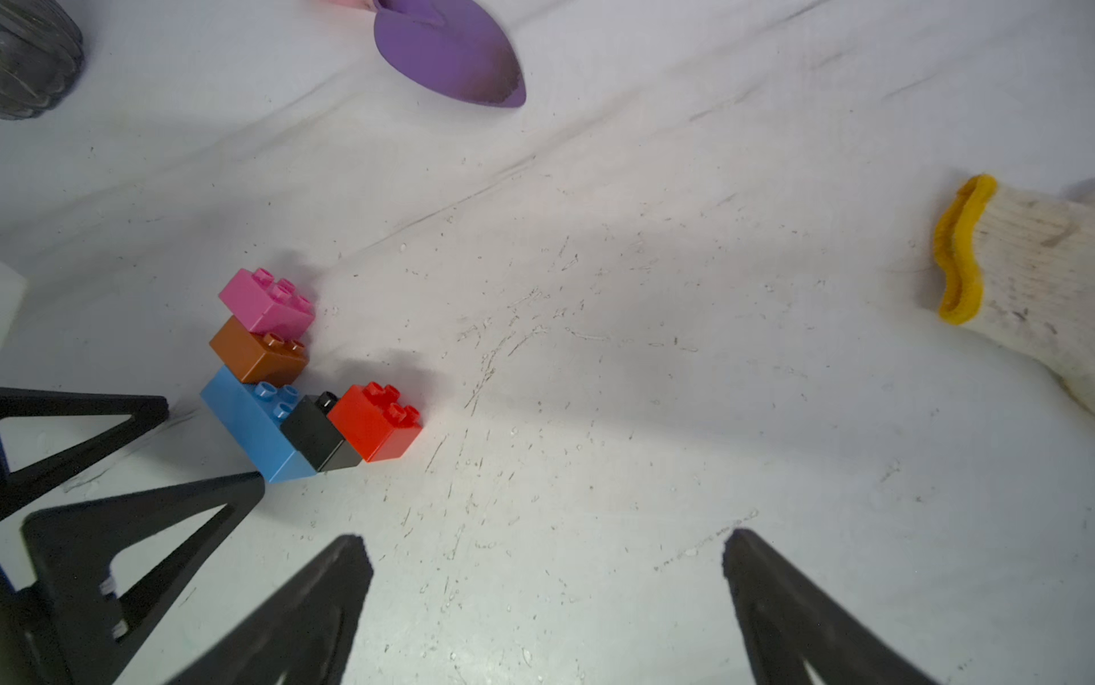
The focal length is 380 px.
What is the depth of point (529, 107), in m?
0.24
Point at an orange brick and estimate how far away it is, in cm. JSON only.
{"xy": [260, 358], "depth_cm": 19.9}
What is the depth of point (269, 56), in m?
0.29
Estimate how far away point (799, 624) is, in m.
0.07
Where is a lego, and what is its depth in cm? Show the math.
Location: (382, 426)
Endpoints: (347, 391), (405, 450)
Apparent size = sqrt((405 - 347)^2 + (450 - 391)^2) = 83 px
True size: about 4.0 cm
Depth = focal length * true size / apparent size = 380 * 4.0 / 83 = 18.3 cm
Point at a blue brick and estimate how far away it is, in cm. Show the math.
Location: (252, 410)
Endpoints: (239, 381), (312, 475)
Apparent size = sqrt((312 - 239)^2 + (475 - 381)^2) = 119 px
True size: about 5.9 cm
Depth = focal length * true size / apparent size = 380 * 5.9 / 119 = 18.8 cm
